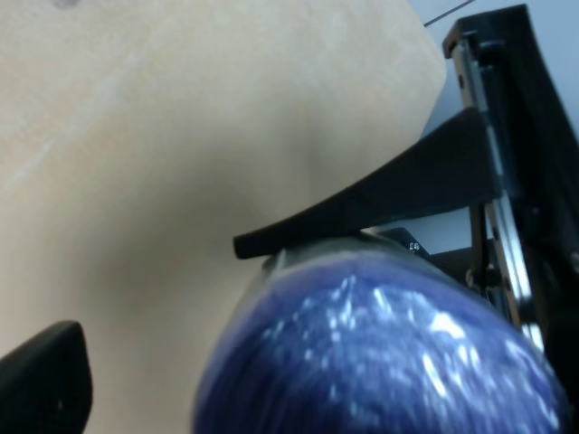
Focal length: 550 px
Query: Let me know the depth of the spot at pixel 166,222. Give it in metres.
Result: 0.316 m
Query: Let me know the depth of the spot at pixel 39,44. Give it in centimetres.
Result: 28.3 cm
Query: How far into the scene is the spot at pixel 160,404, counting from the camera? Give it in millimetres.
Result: 307 mm
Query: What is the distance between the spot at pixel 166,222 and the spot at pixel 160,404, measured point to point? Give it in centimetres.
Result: 10.1 cm
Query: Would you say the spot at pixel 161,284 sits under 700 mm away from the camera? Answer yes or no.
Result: yes
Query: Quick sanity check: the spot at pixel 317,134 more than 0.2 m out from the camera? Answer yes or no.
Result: yes
